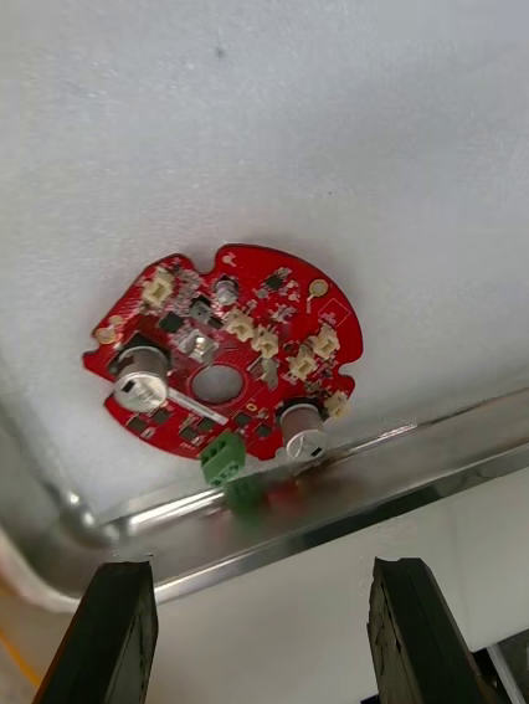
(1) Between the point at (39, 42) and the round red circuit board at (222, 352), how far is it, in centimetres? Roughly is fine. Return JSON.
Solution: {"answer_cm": 10}
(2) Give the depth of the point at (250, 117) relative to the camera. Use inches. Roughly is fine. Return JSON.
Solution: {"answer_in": 6}
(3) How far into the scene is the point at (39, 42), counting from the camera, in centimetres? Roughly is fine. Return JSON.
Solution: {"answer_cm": 13}
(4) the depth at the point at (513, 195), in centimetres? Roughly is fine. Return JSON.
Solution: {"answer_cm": 17}
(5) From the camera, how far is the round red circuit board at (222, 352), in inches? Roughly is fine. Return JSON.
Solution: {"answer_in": 6}
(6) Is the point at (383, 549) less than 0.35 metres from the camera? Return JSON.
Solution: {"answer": true}
